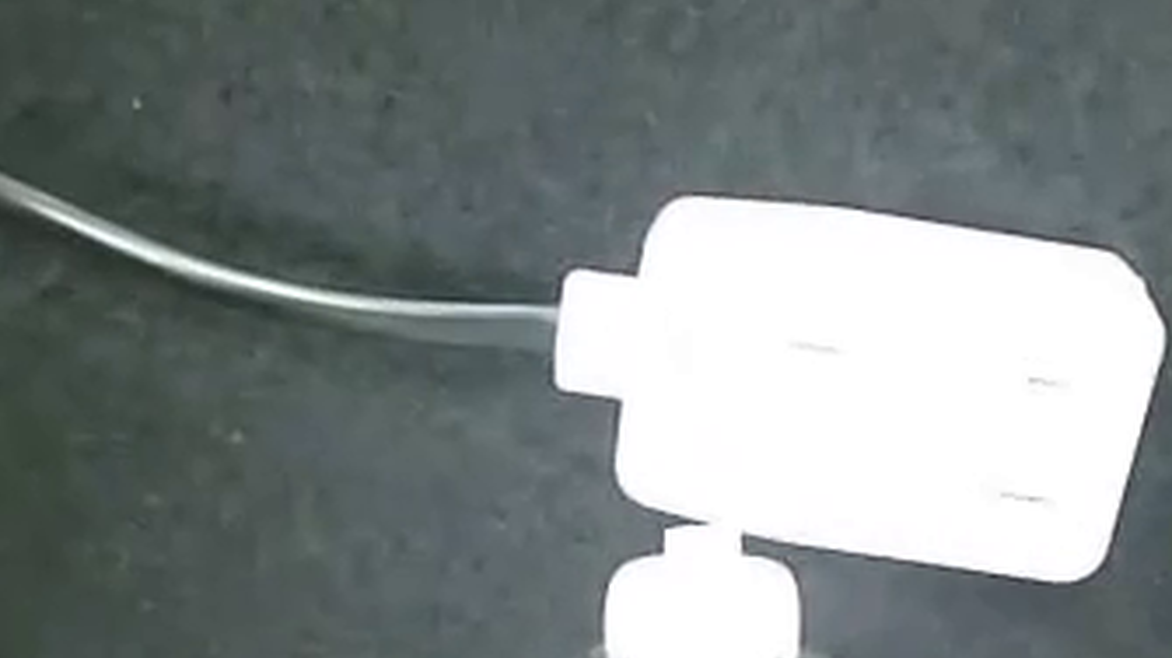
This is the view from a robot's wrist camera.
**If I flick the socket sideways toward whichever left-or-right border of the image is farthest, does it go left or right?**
left

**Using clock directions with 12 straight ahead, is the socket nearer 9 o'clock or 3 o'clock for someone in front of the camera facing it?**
9 o'clock

